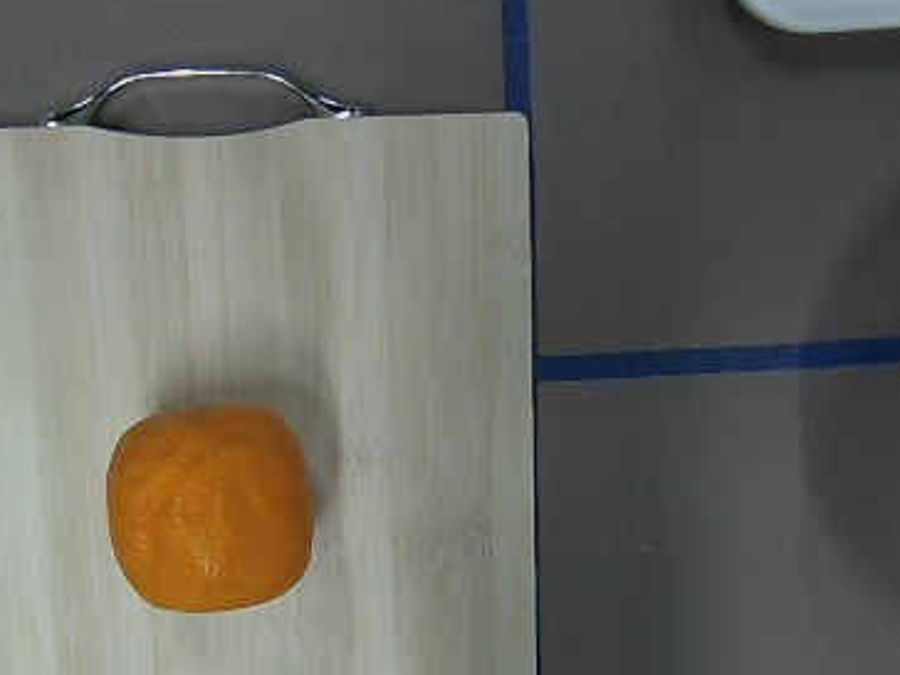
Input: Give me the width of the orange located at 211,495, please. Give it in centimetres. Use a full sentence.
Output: The real-world width of the orange located at 211,495 is close to 6.7 cm.
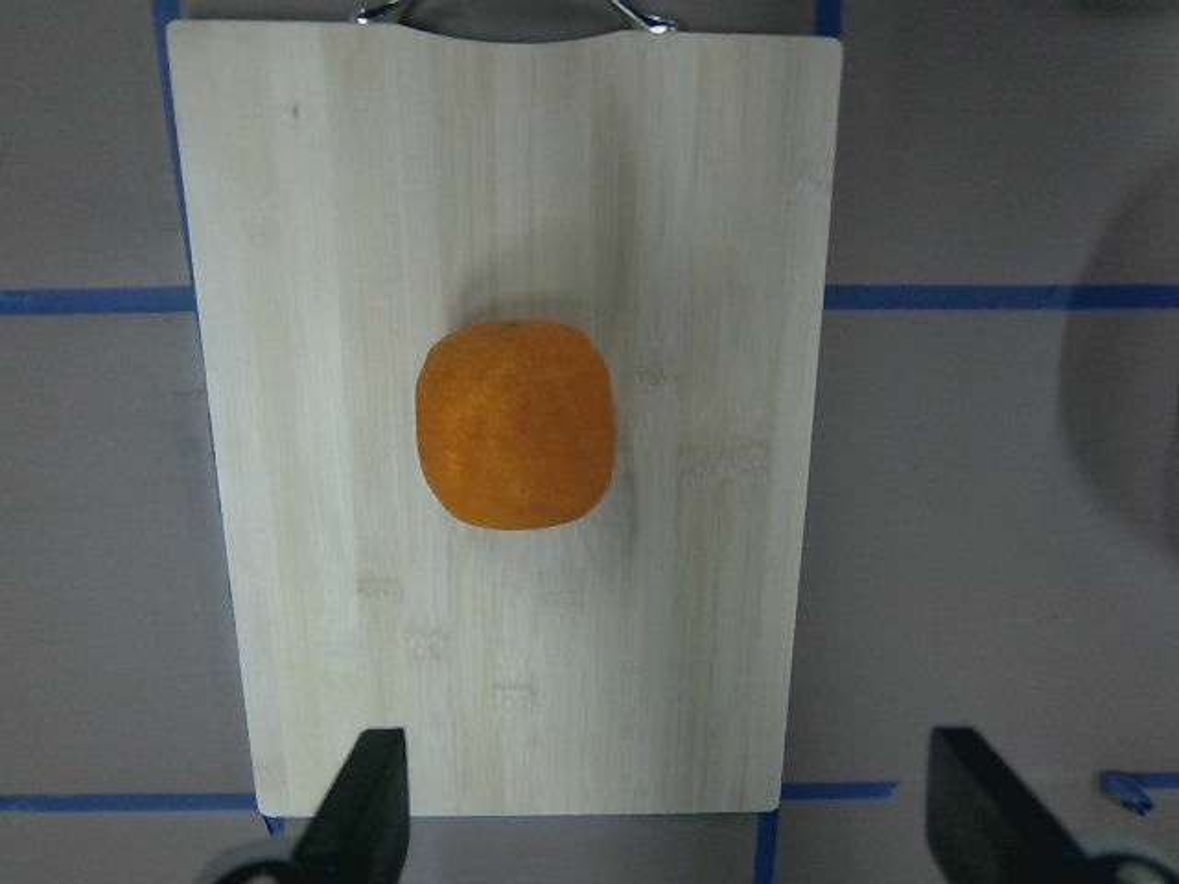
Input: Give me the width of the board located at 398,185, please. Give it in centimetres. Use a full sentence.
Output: The real-world width of the board located at 398,185 is close to 24.1 cm.
